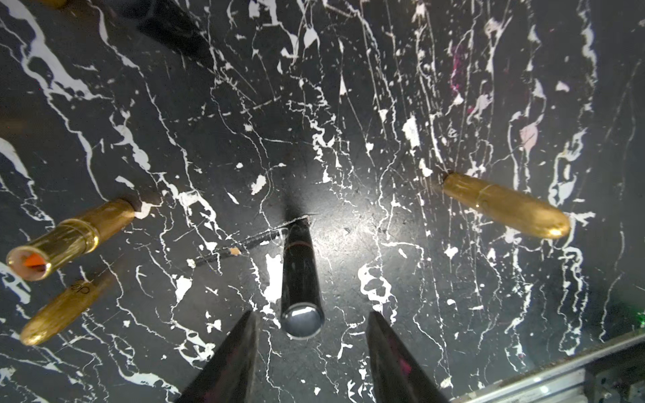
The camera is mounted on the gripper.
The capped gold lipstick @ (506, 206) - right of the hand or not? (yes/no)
Yes
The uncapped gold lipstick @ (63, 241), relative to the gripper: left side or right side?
Left!
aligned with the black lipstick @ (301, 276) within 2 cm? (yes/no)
Yes
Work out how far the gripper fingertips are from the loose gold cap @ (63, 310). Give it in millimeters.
approx 174 mm
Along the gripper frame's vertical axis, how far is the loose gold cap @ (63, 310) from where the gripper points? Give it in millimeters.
Move the gripper 41 mm down.
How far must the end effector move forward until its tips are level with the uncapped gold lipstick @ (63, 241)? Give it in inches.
Something like 1.1 in.
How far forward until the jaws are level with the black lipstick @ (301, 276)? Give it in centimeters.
2.2 cm.
